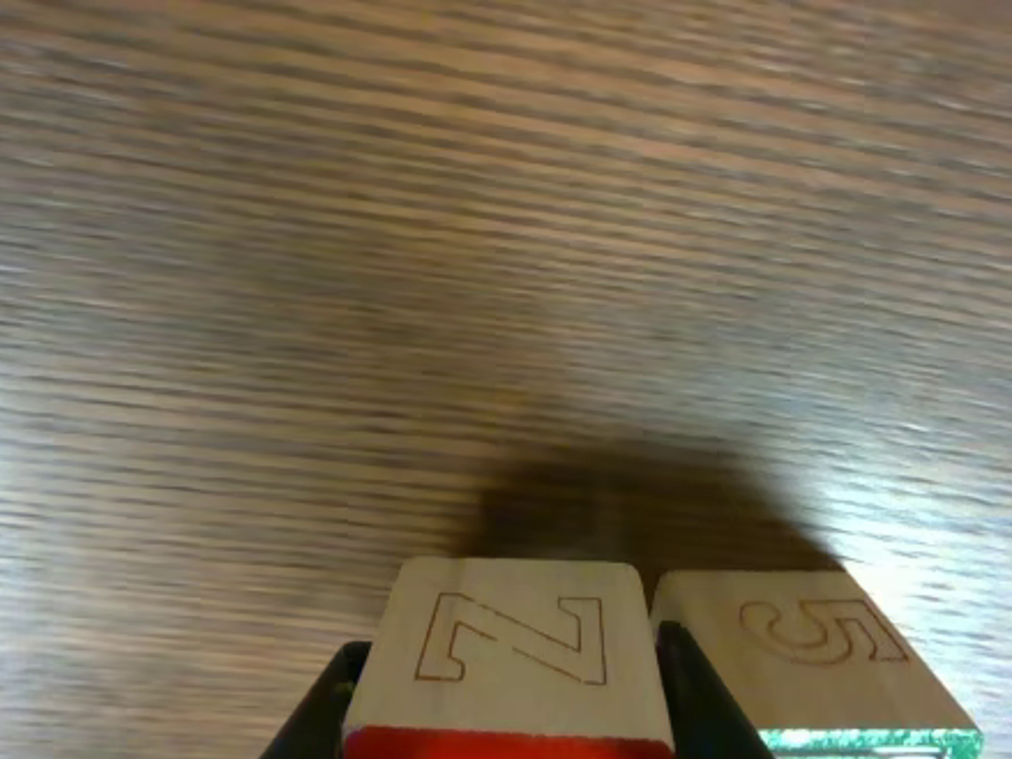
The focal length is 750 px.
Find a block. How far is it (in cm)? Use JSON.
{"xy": [508, 718], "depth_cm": 7.2}
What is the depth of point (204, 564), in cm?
10.5
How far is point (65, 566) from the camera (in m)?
0.104
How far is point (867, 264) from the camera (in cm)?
9.3
